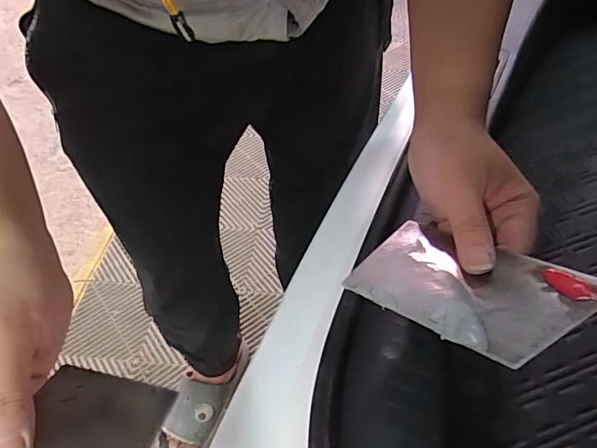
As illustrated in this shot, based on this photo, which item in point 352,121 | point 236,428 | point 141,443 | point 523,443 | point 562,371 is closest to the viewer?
point 141,443

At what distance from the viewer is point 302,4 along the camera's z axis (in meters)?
0.445

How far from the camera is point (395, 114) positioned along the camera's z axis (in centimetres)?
52.9

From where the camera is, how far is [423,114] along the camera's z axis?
32.9cm

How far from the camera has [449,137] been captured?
29.8 centimetres

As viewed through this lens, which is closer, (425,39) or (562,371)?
(425,39)

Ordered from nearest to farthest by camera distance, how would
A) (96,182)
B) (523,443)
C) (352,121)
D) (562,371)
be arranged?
1. (523,443)
2. (562,371)
3. (96,182)
4. (352,121)

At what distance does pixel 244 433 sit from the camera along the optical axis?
1.060ft

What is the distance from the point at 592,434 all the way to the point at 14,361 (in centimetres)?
42.0

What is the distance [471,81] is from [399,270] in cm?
14.4

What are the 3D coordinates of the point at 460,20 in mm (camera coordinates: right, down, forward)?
(115, -145, 317)

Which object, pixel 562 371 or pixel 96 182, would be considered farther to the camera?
pixel 96 182

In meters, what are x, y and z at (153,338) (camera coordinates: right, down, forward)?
(-0.335, 0.267, 1.093)

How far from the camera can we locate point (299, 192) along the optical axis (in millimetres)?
671

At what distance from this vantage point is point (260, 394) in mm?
340

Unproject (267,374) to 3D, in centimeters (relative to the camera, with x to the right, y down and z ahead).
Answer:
(-2.3, 11.4, 34.8)

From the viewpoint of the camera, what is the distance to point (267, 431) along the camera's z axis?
317 millimetres

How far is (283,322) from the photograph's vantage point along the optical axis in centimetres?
37.3

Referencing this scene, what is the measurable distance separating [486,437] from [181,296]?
1.502ft

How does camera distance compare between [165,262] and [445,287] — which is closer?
[445,287]

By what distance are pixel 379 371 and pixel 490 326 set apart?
0.089m

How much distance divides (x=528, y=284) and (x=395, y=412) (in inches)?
4.26

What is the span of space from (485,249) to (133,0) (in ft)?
1.234
